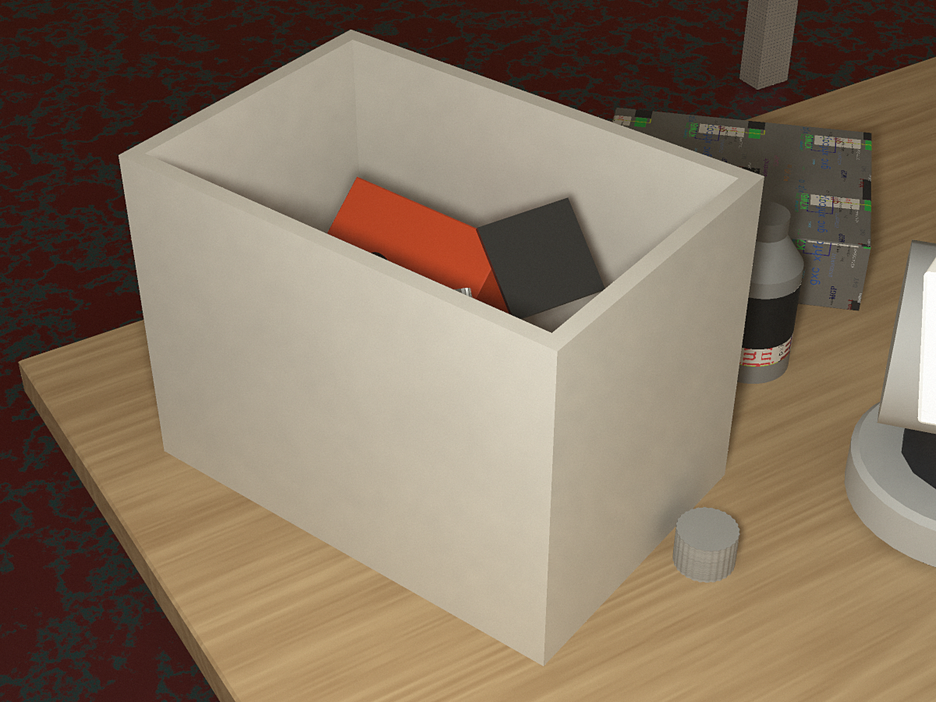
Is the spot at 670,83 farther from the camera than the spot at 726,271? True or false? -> true
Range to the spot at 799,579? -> 92.7 cm
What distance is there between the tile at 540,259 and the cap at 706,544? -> 19.4 cm
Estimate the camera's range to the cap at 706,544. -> 91.3 cm
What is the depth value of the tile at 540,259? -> 88.0 cm
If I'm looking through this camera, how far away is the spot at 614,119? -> 125.1 cm
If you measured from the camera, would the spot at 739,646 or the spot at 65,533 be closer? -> the spot at 739,646
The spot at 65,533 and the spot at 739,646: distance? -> 147.9 cm
